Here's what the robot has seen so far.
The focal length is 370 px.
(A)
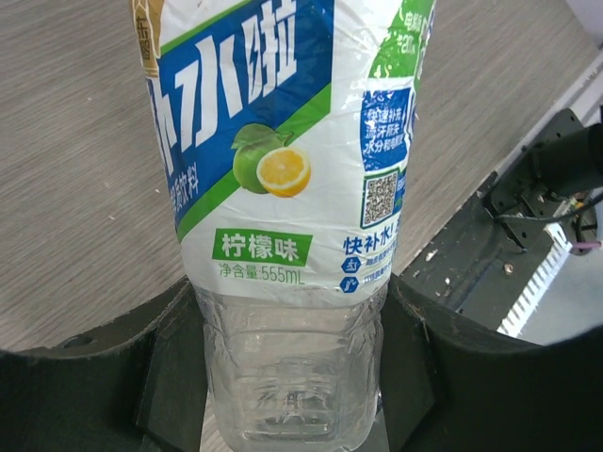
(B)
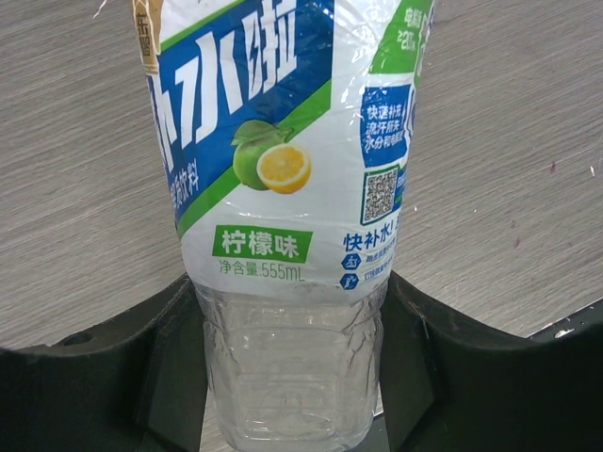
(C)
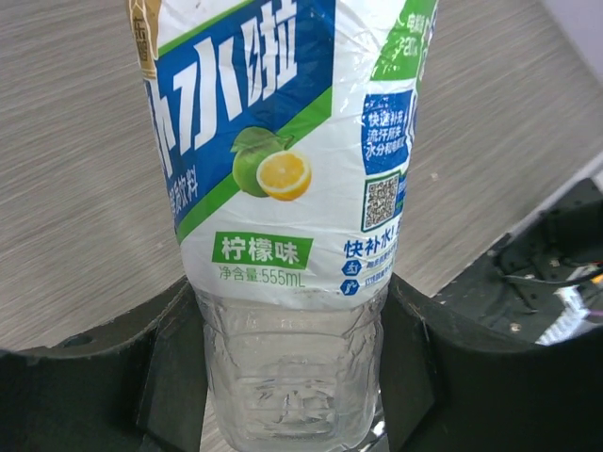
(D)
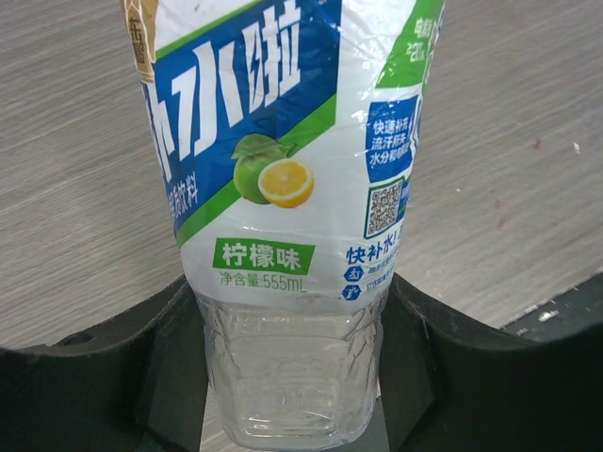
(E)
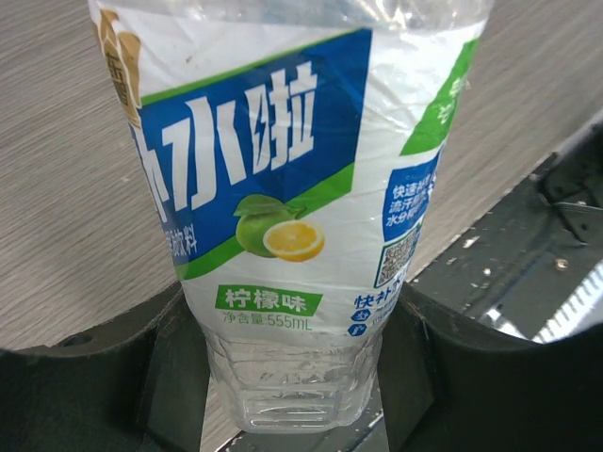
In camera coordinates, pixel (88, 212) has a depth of 23 centimetres.
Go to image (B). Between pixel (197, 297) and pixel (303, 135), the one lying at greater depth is pixel (197, 297).
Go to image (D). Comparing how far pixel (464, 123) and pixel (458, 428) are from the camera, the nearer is pixel (458, 428).
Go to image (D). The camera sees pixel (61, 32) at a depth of 25 centimetres.
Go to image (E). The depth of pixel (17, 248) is 21 centimetres.
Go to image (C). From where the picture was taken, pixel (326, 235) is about 8 centimetres away.
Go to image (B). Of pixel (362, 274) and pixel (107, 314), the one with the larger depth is pixel (107, 314).
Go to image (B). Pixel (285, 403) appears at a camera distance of 11 centimetres.
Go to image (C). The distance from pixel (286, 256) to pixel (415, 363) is 4 centimetres.
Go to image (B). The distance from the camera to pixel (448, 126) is 30 centimetres.
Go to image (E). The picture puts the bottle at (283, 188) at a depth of 7 centimetres.
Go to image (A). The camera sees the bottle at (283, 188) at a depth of 8 centimetres.
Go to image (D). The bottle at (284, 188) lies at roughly 8 centimetres from the camera.
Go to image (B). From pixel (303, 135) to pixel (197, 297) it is 6 centimetres.
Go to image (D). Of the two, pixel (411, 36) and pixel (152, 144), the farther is pixel (152, 144).
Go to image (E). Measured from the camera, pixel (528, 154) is 33 centimetres away.
